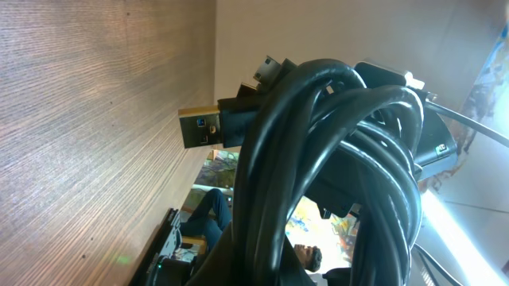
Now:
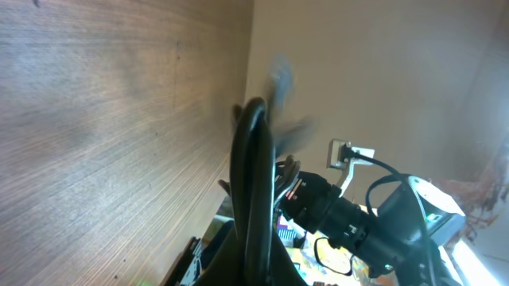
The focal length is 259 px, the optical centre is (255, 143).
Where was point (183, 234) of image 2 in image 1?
[158, 207]
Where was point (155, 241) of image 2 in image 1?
[126, 216]
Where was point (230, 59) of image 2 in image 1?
[193, 17]
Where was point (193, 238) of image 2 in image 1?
[170, 210]
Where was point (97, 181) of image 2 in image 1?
[41, 159]
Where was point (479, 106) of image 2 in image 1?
[450, 61]
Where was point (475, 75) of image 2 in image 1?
[448, 29]
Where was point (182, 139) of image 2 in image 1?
[145, 108]
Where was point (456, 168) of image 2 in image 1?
hidden
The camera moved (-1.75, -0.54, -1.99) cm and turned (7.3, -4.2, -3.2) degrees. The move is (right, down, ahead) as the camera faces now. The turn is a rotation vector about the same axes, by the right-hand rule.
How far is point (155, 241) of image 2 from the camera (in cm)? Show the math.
Same point in image 1: (126, 216)
Lens distortion: small
Without the rotation = (126, 216) rotated by (-7.3, 4.2, 3.2) degrees = (139, 243)
Disparity in x = 139 - 155 = -16 px
Pixels from centre = 139 - 255 = -116 px
Depth = (focal length · move right - pixels from centre · move ahead) / disparity = (259 · (-1.75) - (-116) · (-1.99)) / (-16) = (-453.25 - 230.84) / (-16) = -684.09 / (-16) = 42.8 cm
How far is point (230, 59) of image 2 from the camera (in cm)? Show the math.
Same point in image 1: (193, 17)
Lens distortion: small
Without the rotation = (193, 17) rotated by (-7.3, 4.2, 3.2) degrees = (221, 54)
Disparity in x = 221 - 230 = -9 px, too small to triangulate
Depth ≈ 62.9 cm
